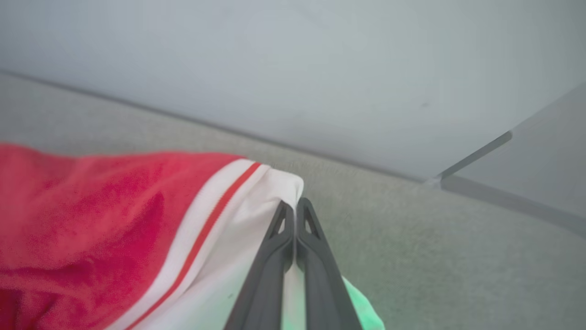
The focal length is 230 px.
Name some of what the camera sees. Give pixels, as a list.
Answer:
- pale wall [274,68]

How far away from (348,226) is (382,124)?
16.9 cm

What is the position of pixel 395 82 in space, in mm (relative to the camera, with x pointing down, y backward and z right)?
(-86, -236, 110)

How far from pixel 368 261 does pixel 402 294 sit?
0.032m

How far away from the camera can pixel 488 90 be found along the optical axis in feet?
0.728

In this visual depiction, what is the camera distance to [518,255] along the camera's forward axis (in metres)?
0.194

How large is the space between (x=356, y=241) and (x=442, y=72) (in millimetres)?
180

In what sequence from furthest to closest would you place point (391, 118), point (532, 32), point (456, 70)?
point (391, 118)
point (456, 70)
point (532, 32)

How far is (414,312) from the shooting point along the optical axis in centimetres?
15.7

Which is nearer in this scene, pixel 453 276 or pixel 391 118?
pixel 453 276

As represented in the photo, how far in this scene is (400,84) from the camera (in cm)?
23.6

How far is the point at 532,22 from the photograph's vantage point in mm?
159

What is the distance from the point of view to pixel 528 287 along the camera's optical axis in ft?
0.599

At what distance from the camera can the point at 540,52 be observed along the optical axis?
17.6cm

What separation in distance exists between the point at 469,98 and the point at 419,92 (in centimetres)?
5.3

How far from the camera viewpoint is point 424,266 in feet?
0.574

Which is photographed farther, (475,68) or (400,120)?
(400,120)

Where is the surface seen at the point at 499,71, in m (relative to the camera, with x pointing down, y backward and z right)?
(-0.086, -0.201, 0.192)
